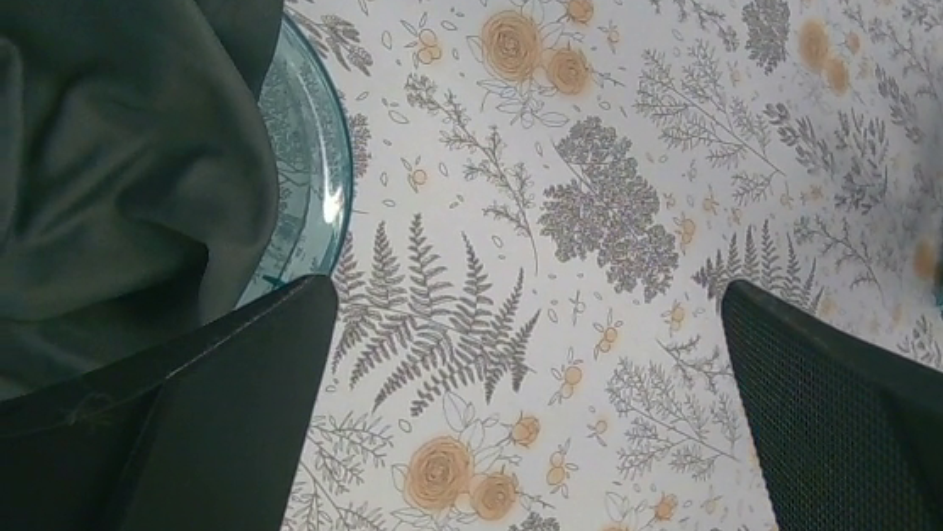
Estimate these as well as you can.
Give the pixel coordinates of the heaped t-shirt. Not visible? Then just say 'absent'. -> x=119, y=107
